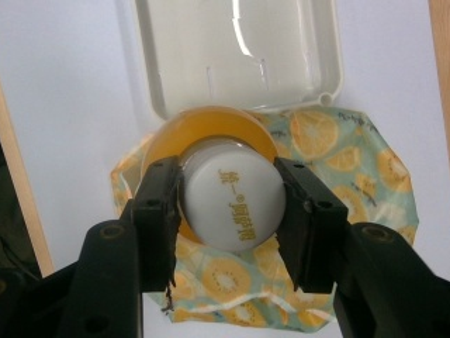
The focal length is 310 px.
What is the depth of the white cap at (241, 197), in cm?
9.2
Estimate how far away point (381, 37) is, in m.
0.359
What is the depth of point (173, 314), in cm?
33.0
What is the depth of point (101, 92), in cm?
32.8
